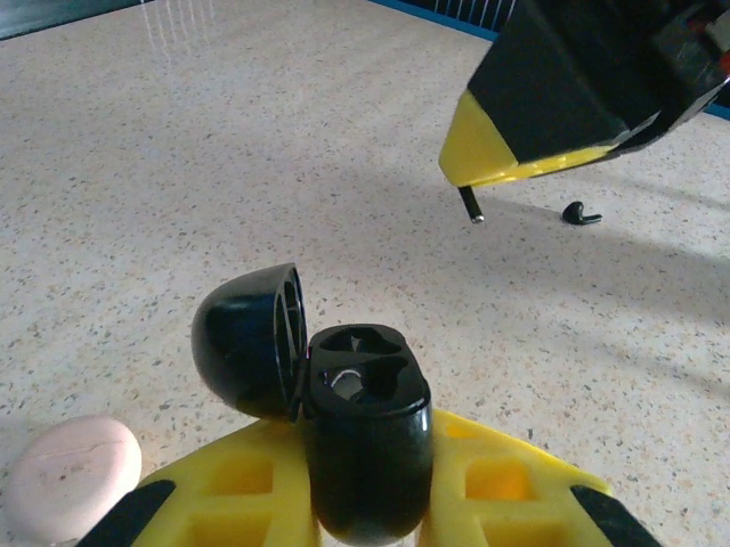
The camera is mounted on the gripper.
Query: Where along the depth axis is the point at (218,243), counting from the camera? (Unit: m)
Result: About 0.295 m from the camera.
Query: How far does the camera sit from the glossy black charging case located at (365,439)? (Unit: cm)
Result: Its depth is about 5.9 cm.
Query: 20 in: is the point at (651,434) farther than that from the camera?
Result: no
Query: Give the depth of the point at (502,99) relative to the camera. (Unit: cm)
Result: 15.8 cm or so.
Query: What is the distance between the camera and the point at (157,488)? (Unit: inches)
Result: The point at (157,488) sits about 2.3 in away.
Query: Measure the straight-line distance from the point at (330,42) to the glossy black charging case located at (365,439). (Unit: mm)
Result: That's roughly 555 mm.
